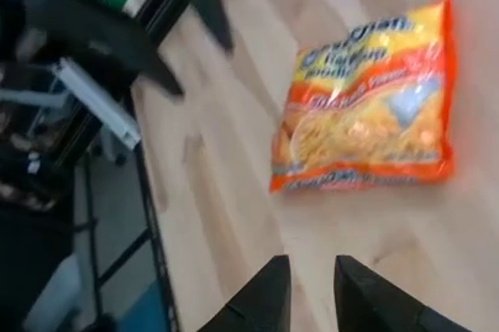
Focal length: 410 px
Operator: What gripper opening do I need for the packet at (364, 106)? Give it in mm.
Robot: Approx. 108mm.
